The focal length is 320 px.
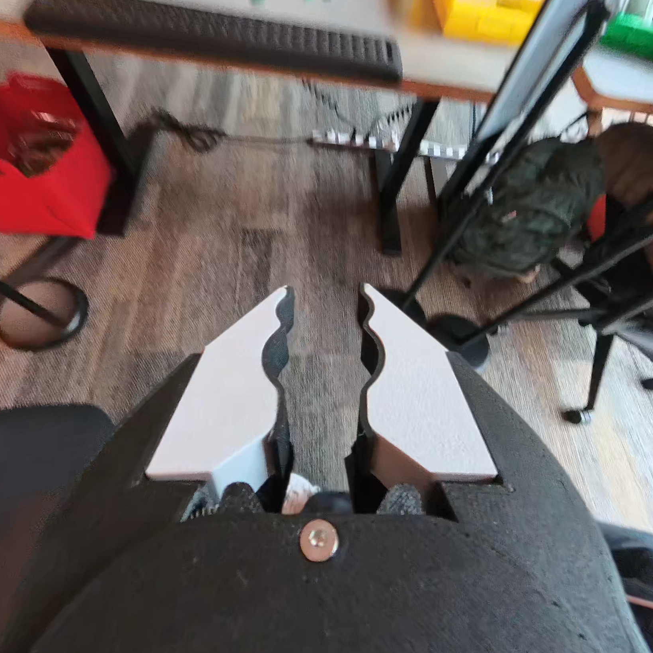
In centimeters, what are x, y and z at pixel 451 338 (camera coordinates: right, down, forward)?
(45.3, 3.8, 115.8)

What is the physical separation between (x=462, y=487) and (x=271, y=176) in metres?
1.490

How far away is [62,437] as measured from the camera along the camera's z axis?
523mm

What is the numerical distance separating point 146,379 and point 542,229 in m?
1.205

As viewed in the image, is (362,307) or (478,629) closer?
(478,629)

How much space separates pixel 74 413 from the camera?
0.546 metres

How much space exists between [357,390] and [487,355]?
0.496 metres

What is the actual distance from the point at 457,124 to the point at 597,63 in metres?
1.144

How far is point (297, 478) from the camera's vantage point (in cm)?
88.0

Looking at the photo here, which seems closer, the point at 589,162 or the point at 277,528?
the point at 277,528

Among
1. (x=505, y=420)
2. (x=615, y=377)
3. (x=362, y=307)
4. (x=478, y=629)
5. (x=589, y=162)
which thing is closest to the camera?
(x=478, y=629)

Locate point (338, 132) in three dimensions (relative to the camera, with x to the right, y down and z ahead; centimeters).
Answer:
(5.7, -94.1, 151.4)

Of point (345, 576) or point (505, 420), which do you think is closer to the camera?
point (345, 576)

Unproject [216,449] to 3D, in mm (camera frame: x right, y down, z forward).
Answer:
(-23, 26, 69)

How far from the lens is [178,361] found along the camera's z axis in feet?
3.385

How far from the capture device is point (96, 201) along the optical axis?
112.9 centimetres

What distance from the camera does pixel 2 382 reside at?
37.13 inches

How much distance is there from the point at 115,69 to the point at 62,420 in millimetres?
1731

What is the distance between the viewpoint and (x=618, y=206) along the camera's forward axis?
89.7 cm

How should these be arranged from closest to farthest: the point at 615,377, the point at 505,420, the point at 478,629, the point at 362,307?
1. the point at 478,629
2. the point at 505,420
3. the point at 362,307
4. the point at 615,377

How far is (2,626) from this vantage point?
31.5 cm

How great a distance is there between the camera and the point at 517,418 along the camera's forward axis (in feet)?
0.244

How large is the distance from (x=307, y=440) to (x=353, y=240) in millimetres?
779
